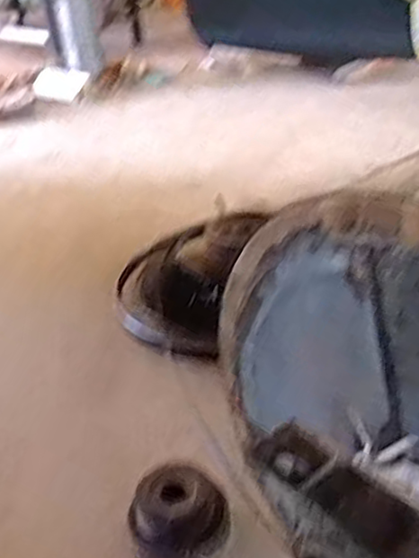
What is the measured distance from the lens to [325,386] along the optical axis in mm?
672

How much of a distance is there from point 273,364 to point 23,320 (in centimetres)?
95.5

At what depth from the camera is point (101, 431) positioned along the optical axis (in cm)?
131.5

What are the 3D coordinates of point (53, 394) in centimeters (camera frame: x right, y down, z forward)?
(-30.7, 22.8, 139.0)

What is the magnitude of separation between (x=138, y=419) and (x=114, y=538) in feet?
0.759

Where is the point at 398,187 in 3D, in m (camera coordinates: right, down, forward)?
(0.148, -0.072, 0.525)

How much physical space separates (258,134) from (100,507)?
1831 millimetres

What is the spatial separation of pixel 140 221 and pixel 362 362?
63.36 inches

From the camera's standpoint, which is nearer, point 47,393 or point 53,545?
point 53,545

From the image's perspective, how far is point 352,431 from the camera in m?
0.663

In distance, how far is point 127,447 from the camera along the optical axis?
1278 millimetres

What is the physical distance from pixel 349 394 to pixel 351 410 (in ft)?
0.061

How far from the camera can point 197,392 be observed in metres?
1.336

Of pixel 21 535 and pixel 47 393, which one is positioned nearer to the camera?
pixel 21 535

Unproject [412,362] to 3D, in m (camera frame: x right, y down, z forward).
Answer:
(0.169, 0.070, 0.565)

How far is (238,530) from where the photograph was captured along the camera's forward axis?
1071 millimetres

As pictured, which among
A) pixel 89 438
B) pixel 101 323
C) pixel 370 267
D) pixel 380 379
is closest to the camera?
pixel 370 267

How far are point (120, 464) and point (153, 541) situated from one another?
9.34 inches

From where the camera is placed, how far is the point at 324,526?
55.5cm

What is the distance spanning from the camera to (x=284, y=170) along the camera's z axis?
264.8 cm

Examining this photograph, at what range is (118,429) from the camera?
1.312m

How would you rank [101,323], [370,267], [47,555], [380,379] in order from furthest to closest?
1. [101,323]
2. [47,555]
3. [380,379]
4. [370,267]
